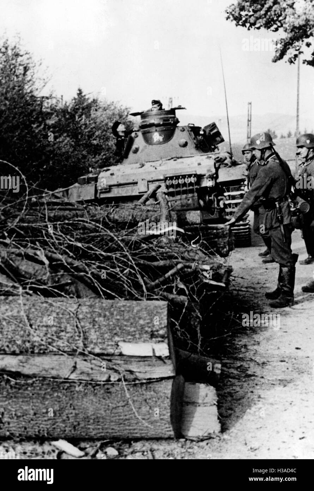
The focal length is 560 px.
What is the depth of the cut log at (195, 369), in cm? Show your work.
Endpoints: (176, 362), (220, 375)
Physical span ≈ 33.6 cm
Span in the image = √((220 - 176)² + (375 - 362)²) = 46 px
Distance from the camera = focal length · physical span / span in the image = 560 · 33.6 / 46 = 409.0 cm
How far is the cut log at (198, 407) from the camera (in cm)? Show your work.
Endpoints: (199, 383), (199, 440)
Physical span ≈ 37.3 cm
Span in the image = 440 - 383 = 57 px
Distance from the camera = focal length · physical span / span in the image = 560 · 37.3 / 57 = 366.5 cm
